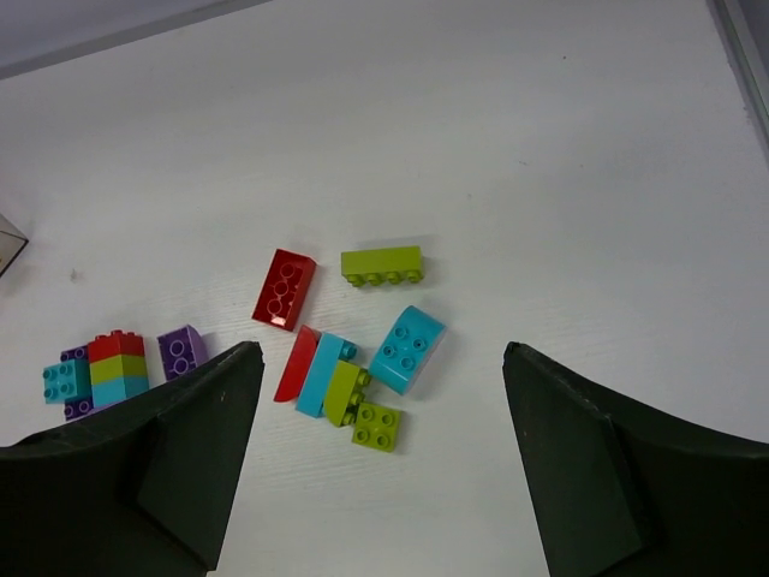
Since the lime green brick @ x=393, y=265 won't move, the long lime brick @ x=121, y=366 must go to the right in the image to meet it.
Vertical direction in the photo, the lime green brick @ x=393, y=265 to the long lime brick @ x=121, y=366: down.
